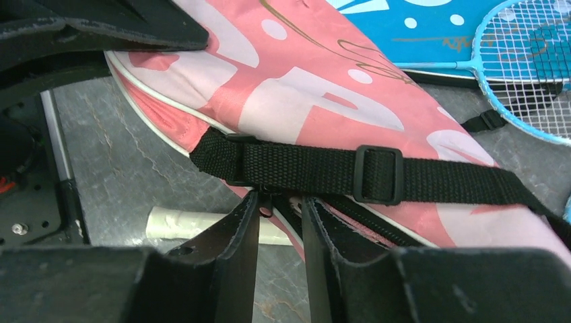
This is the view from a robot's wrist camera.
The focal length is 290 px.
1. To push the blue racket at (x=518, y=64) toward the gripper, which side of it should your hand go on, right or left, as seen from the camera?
right
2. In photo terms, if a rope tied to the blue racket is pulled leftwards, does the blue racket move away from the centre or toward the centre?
toward the centre
